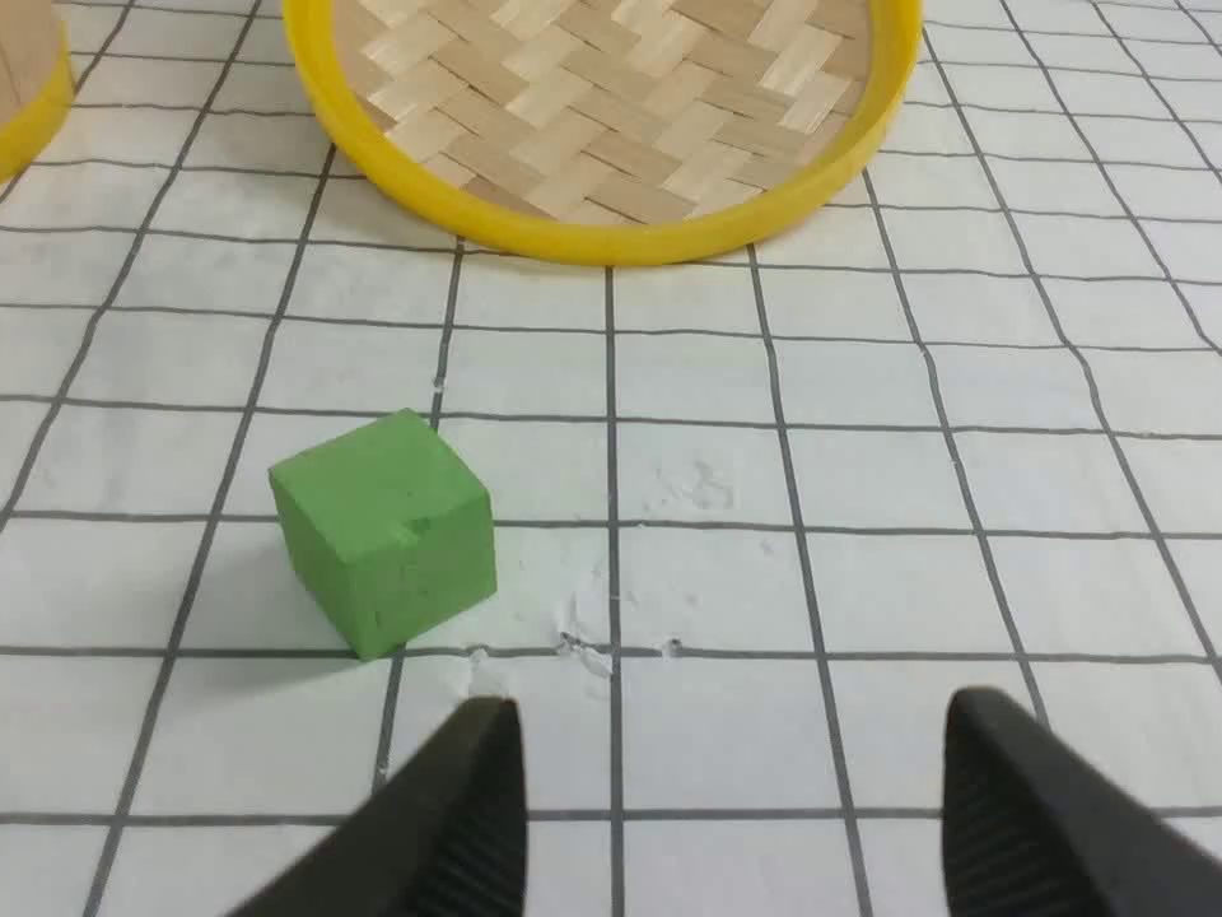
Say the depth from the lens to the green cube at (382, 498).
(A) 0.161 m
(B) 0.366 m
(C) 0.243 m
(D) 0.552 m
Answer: C
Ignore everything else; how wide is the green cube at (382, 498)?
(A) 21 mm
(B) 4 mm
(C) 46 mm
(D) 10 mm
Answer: C
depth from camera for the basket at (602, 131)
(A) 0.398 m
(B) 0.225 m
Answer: A
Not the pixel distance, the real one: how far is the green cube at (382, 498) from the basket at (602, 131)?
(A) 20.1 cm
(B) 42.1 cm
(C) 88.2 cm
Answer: A
